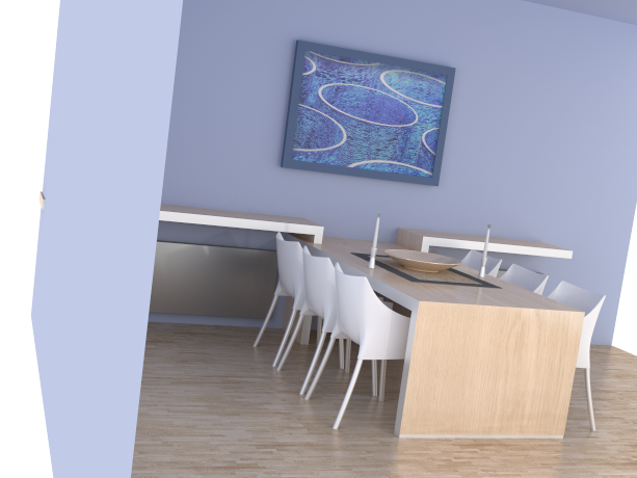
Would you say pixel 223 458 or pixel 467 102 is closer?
pixel 223 458

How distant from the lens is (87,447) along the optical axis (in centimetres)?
269

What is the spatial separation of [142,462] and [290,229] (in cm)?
263

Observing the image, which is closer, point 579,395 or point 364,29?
point 579,395

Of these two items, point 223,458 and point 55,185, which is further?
point 55,185

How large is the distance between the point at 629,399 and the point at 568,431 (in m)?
1.12

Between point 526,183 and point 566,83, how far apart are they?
2.84 ft

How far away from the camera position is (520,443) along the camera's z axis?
483 centimetres

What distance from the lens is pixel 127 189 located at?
7.74ft

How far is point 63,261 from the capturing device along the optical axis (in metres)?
4.06

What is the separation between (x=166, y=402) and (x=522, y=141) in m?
3.83

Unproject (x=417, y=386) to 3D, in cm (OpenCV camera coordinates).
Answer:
(50, 75, 467)

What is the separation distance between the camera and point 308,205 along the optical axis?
6807 millimetres

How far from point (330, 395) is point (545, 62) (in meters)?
3.48

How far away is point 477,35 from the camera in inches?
277

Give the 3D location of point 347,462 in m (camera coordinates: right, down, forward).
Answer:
(0.13, 1.03, 4.23)

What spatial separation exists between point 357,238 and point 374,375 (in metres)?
1.78

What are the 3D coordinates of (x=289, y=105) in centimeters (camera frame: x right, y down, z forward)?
(-20, -95, 660)

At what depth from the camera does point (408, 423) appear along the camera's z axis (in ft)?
15.4

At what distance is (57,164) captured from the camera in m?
4.97

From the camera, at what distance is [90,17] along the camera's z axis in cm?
378

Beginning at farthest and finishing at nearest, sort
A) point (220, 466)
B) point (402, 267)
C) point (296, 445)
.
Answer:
point (402, 267) → point (296, 445) → point (220, 466)

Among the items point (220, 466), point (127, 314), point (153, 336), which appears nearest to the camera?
point (127, 314)
